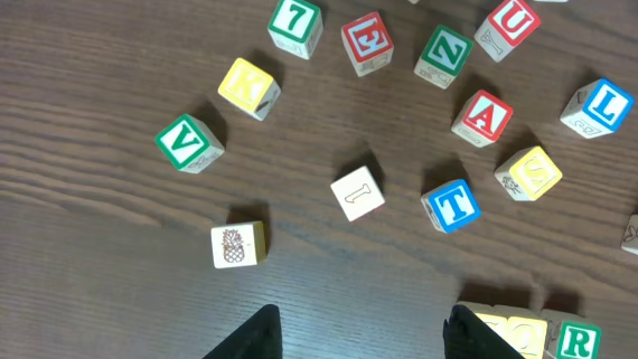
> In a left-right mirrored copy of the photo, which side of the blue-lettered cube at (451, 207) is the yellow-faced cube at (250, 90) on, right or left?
right
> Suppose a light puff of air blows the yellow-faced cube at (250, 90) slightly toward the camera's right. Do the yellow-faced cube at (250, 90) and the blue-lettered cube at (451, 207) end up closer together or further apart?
closer together
